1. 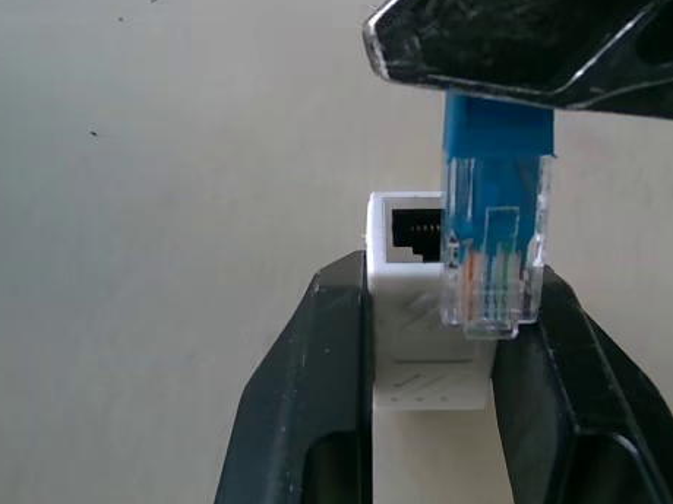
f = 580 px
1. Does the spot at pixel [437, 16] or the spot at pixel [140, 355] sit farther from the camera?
the spot at pixel [140, 355]
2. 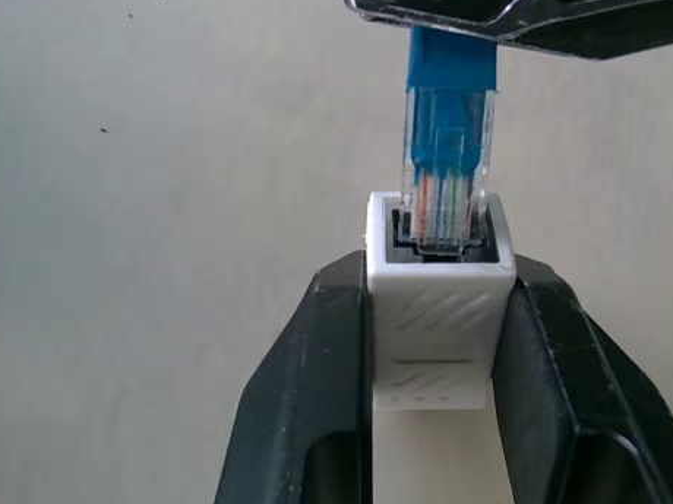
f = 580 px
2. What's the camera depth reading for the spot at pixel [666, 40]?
0.06 m
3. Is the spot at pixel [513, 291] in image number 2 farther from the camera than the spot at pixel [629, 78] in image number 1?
yes
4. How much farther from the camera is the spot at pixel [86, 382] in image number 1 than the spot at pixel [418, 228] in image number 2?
0.03 m
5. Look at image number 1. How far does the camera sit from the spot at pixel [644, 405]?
0.06 m
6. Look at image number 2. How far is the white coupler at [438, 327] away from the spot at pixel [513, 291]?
0.01 m
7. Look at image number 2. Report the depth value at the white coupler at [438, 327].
0.08 m
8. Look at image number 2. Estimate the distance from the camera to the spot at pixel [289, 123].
0.13 m
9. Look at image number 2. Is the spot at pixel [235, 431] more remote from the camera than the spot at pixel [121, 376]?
no
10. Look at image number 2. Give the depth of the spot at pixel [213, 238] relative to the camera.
0.12 m
